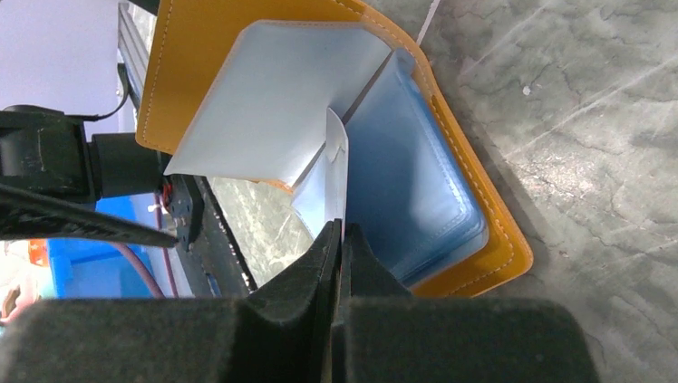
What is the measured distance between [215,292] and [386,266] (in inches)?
9.88

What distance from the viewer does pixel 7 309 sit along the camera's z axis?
8.244ft

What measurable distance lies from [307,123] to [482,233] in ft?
0.267

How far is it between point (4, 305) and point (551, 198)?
10.787 ft

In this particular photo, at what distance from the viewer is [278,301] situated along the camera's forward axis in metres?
0.077

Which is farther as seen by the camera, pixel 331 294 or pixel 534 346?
pixel 331 294

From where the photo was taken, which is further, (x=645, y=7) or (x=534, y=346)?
(x=645, y=7)

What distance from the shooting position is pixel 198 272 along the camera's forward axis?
379mm

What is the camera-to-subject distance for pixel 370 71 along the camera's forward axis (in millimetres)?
134

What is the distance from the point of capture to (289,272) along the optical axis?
96 mm

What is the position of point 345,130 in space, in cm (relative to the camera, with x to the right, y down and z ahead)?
(0.3, -2.3, 14.6)

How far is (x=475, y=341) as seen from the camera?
0.031m

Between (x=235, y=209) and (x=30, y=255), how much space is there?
71.6 cm

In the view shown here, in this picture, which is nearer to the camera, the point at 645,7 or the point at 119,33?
the point at 645,7

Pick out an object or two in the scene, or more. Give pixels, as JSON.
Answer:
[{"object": "pale blue credit card", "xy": [336, 177]}]

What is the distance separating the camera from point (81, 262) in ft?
1.831

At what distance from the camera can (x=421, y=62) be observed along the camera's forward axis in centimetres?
12.6

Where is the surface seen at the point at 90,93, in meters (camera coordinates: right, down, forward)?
(-0.389, -0.154, 0.628)
